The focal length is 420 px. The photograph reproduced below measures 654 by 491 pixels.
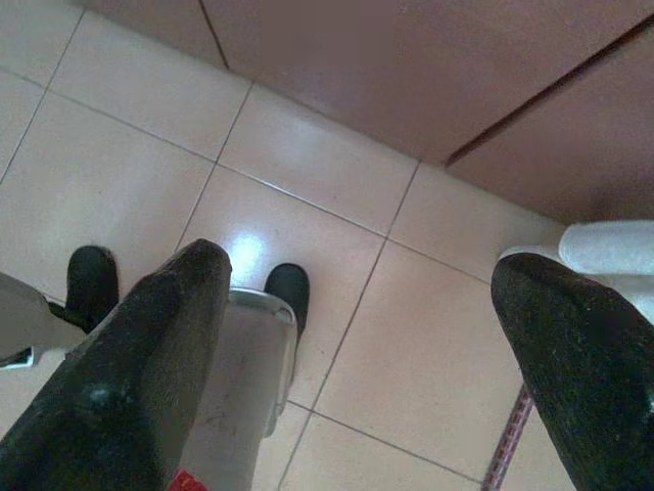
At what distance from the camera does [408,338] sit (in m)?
0.654

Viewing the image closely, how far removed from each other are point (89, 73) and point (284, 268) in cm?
42.0

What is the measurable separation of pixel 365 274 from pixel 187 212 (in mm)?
294

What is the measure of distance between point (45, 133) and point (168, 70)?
0.217m

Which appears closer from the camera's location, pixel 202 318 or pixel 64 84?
pixel 202 318

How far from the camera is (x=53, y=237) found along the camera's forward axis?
624 millimetres

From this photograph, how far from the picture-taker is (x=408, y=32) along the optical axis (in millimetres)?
348

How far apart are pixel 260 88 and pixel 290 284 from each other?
29.7 cm

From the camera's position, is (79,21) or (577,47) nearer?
(577,47)

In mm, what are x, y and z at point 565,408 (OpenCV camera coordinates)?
(43, 30, 72)

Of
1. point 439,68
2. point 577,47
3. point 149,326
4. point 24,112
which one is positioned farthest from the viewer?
point 24,112

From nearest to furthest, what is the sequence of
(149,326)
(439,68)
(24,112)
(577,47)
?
(149,326) < (577,47) < (439,68) < (24,112)

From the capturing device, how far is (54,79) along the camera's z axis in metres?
0.629

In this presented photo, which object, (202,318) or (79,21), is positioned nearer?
(202,318)

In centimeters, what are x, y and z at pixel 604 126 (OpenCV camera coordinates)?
(24.3, -9.9, 35.2)

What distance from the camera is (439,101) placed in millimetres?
431

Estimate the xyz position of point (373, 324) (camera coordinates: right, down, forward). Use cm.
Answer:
(7.7, 13.5, 65.1)

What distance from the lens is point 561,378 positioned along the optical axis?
0.073 metres

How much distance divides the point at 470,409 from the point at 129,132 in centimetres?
68.9

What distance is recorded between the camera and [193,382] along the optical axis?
0.076 meters

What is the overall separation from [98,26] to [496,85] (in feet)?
1.950

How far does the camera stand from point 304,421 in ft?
2.101

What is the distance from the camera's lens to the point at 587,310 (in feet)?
0.227
